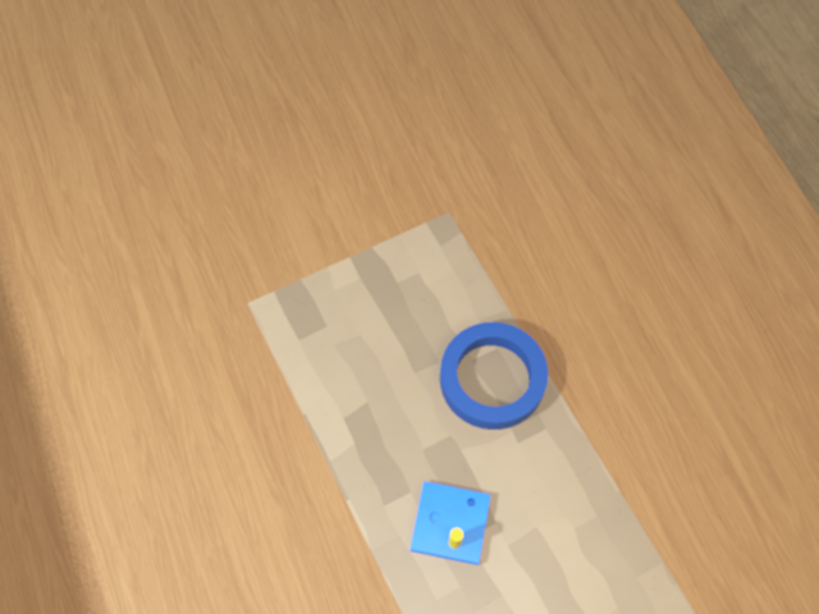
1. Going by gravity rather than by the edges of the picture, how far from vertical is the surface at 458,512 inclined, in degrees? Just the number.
90
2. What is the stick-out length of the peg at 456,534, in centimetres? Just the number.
3.6
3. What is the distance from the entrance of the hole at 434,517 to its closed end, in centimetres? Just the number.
0.3
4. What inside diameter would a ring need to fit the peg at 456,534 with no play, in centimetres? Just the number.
1.2
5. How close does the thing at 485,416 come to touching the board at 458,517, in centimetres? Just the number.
6.8
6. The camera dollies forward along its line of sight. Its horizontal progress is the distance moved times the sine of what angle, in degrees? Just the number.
25
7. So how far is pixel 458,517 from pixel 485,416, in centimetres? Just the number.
10.3
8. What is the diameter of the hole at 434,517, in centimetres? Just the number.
1.0
